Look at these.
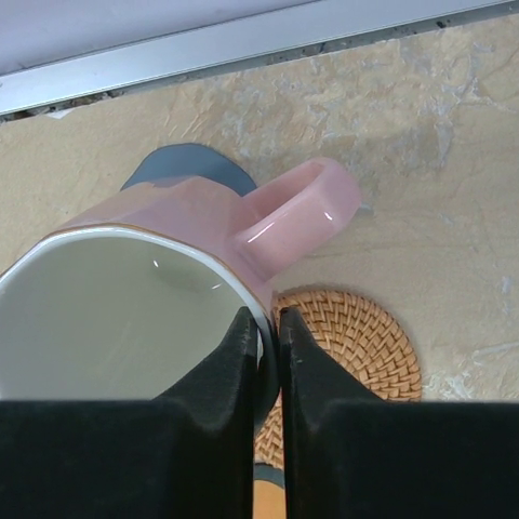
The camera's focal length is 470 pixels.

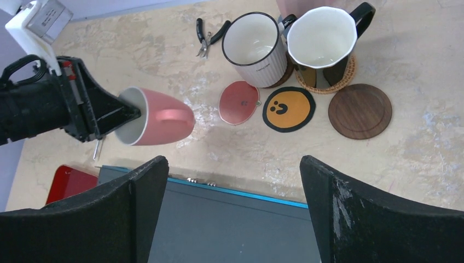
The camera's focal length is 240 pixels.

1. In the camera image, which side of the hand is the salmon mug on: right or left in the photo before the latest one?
left
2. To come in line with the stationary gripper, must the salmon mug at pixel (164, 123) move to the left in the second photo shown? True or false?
false
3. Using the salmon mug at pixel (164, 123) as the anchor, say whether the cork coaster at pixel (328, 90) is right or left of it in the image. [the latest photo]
right
